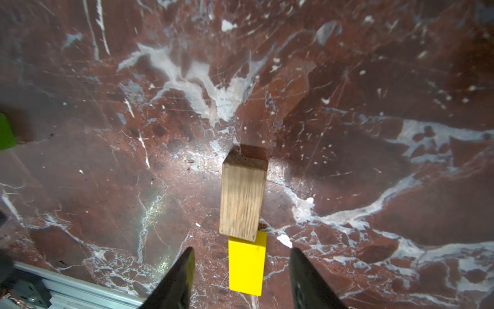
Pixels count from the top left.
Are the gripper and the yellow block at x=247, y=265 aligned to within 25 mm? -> no
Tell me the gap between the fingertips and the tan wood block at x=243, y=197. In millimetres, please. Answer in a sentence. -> The separation between the fingertips and the tan wood block at x=243, y=197 measures 34 mm.
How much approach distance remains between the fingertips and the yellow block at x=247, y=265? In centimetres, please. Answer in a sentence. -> The approach-axis offset between the TCP and the yellow block at x=247, y=265 is 3.0 cm.
